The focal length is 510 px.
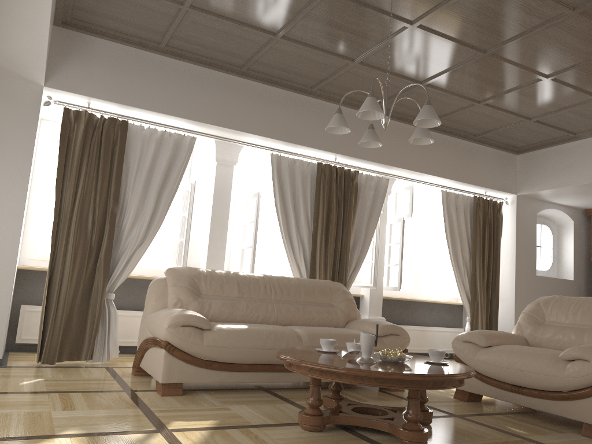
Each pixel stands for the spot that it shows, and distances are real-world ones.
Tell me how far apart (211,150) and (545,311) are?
363 centimetres

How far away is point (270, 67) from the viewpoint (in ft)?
16.4

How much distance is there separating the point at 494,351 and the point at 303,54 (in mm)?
2992

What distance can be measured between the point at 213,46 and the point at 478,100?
9.16ft

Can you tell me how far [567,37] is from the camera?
4.05m

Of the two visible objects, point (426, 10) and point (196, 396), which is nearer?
point (196, 396)

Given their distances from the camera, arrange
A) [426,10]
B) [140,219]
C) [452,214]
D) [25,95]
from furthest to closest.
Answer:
1. [452,214]
2. [140,219]
3. [25,95]
4. [426,10]

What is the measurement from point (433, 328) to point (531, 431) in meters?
3.89

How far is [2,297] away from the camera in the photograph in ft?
13.3

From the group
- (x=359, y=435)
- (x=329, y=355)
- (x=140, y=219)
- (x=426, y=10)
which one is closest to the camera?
(x=359, y=435)

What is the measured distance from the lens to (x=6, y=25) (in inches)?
130

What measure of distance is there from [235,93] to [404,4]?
198 cm

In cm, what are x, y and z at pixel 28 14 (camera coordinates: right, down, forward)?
(-164, -127, 314)

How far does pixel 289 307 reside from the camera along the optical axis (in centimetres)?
447

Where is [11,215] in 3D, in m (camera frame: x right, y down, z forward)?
(-2.29, -0.05, 4.12)

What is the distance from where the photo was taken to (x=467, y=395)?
407 centimetres

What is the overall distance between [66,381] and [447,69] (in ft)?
13.5

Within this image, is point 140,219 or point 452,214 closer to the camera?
point 140,219

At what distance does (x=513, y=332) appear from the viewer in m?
4.49

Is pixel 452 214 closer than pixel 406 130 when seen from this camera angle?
No

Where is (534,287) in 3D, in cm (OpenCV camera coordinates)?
(323, 89, 694)

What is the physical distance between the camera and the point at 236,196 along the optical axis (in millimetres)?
6116

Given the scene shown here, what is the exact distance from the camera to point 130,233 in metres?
4.76
